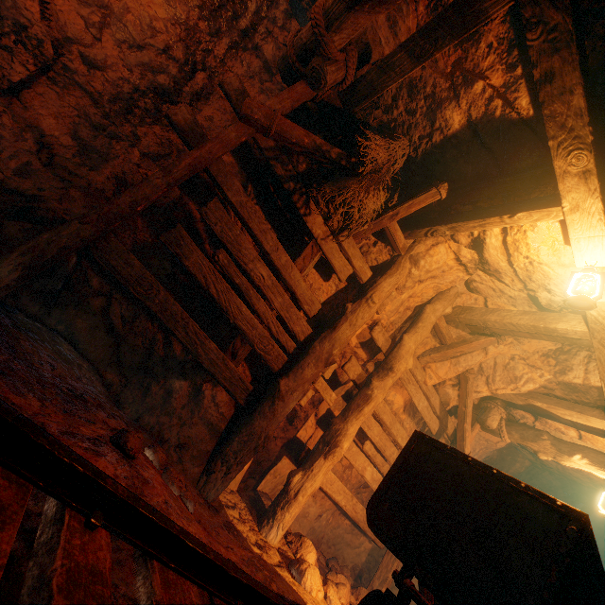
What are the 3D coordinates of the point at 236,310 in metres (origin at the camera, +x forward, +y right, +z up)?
(3.39, -0.74, -0.09)

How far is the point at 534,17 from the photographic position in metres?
2.20

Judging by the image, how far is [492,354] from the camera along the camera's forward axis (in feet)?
16.9

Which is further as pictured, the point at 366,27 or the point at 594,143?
the point at 366,27

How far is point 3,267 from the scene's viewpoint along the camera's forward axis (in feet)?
7.22

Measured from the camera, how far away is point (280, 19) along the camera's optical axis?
3.85 m

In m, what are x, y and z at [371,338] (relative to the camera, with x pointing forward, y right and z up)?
(4.94, 1.13, -0.59)

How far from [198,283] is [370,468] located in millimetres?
3894

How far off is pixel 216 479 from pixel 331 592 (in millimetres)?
1910

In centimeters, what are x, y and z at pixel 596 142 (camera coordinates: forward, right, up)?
(249, 242, 132)

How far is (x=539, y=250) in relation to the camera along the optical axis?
3.64 meters

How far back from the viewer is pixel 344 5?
104 inches

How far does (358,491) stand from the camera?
224 inches

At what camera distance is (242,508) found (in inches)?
144

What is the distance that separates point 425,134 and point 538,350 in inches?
151

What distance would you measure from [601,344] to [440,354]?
206cm

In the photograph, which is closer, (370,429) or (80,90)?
(80,90)

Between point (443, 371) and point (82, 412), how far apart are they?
5.22 metres

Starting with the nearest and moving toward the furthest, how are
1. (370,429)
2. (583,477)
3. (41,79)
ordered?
(41,79) < (370,429) < (583,477)

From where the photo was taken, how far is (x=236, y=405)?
354 cm

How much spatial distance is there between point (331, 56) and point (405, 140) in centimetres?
141

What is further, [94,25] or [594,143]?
[94,25]

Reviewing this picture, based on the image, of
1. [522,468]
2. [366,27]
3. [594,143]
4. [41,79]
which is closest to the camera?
[594,143]
